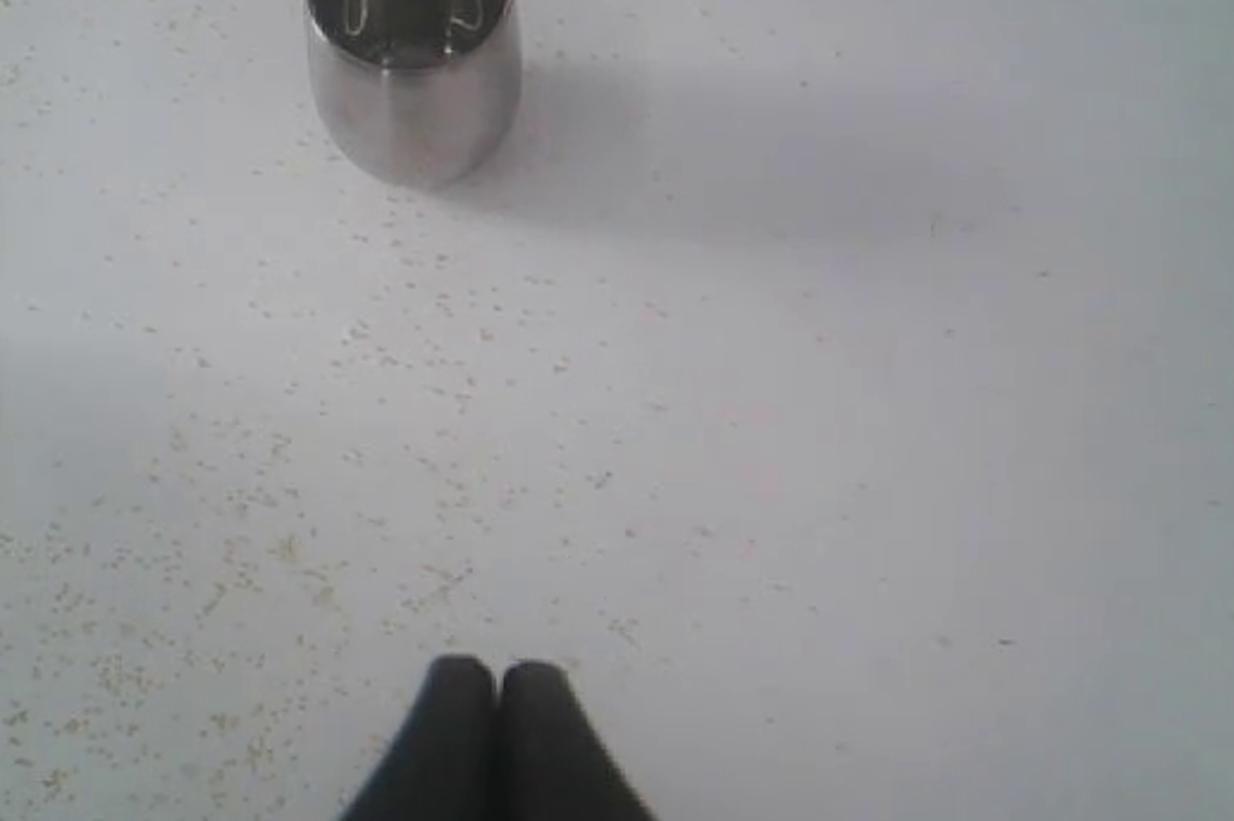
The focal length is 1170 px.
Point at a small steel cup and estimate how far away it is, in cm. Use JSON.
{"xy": [411, 25], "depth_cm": 44.7}
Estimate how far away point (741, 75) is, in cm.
48.0
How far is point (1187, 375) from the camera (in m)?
0.43
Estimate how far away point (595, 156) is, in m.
0.47
